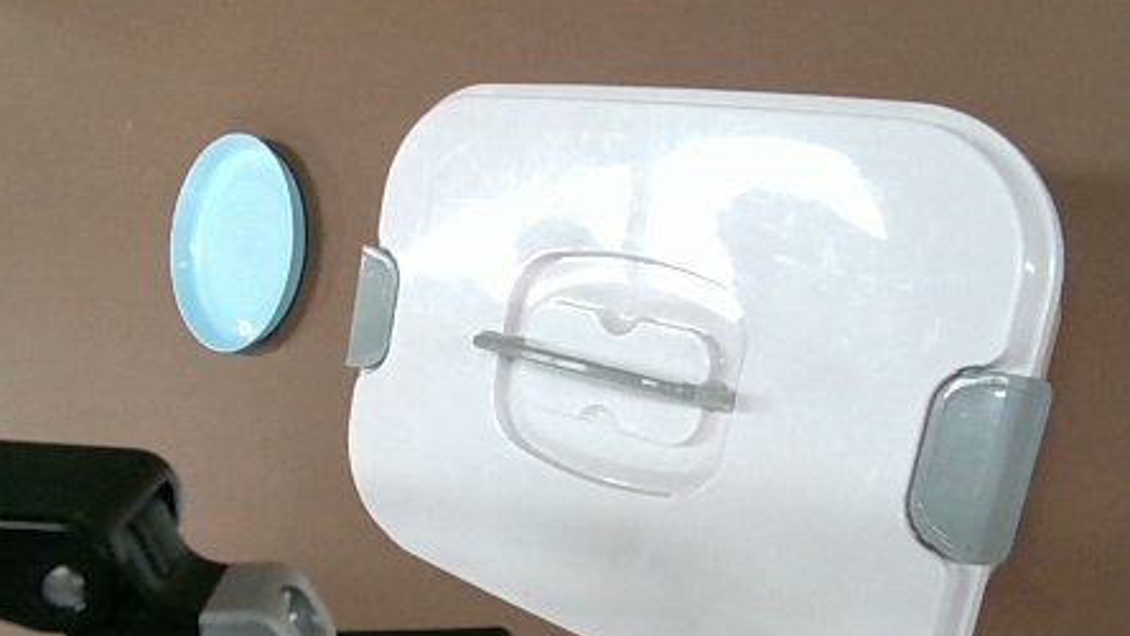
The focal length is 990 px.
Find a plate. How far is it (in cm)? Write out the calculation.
Position in the image: (240, 209)
Edge pixels: (237, 133), (237, 349)
Apparent size = 349 − 133 = 216 px
Physical size ≈ 18.2 cm
Distance from the camera = focal length × physical size ÷ apparent size = 990 × 18.2 ÷ 216 = 83.4 cm
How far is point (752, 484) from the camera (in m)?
0.386
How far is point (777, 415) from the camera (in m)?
0.378
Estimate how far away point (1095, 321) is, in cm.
44.3
